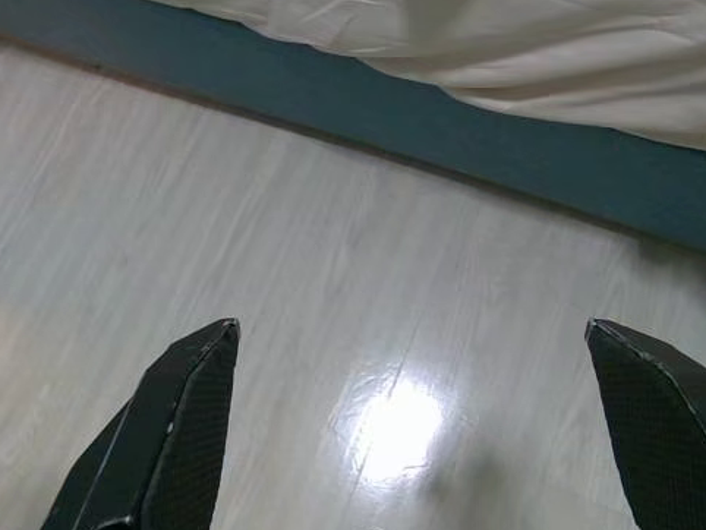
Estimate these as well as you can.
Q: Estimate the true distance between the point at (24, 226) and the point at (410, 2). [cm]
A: Approx. 67.5 centimeters.
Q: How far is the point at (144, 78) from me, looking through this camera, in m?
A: Approx. 0.859 meters.
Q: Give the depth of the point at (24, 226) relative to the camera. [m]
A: Approx. 0.856 meters.
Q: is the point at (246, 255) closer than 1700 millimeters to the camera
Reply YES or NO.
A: YES.
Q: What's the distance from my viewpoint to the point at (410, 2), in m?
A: Approx. 0.458 meters.
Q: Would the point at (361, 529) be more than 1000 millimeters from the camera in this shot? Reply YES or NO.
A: NO.
